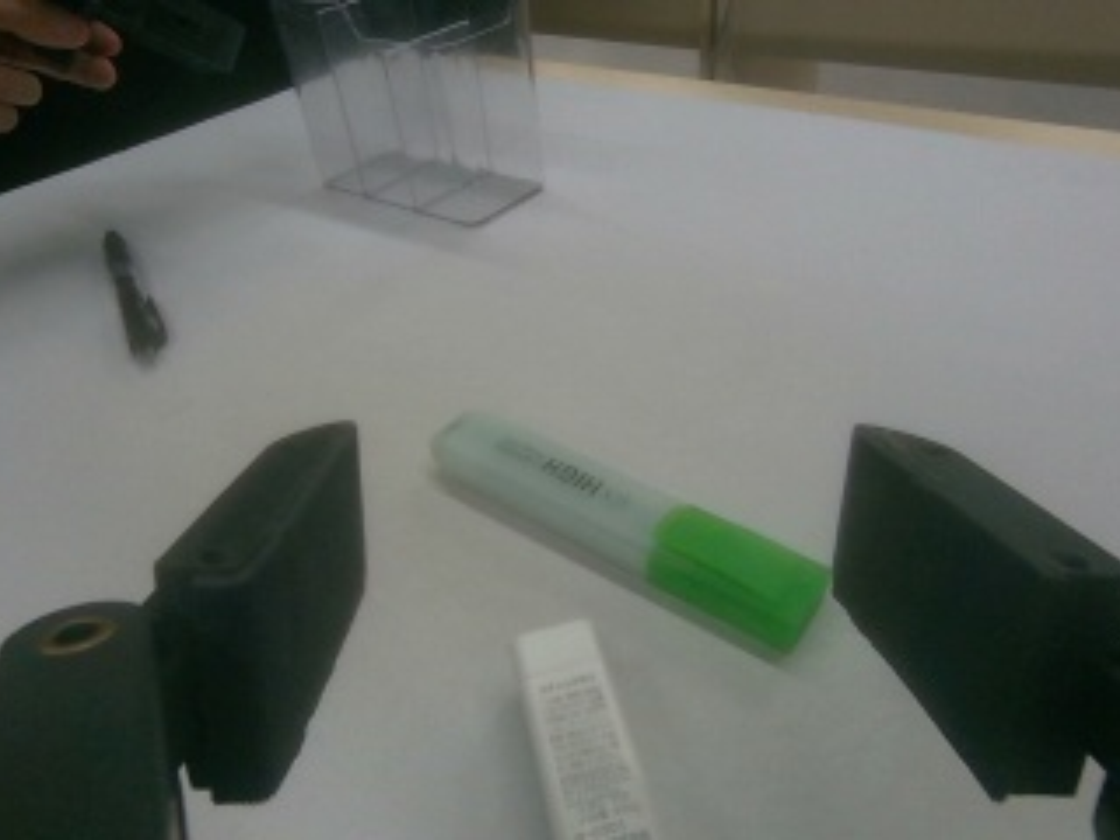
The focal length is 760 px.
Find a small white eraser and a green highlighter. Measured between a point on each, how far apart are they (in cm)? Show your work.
Small white eraser: at (582, 736), depth ≈ 14.9 cm
Green highlighter: at (628, 526), depth ≈ 20.1 cm
Gap in the image plane ≈ 3.8 cm
Depth gap = 20.1 - 14.9 = 5.2 cm
Total distance = sqrt(gap in the image plane^2 + depth gap^2) = sqrt(3.8^2 + 5.2^2) = 6.4 cm
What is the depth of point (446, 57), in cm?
33.9
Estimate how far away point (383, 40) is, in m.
0.35
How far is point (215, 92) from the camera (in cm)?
60.2
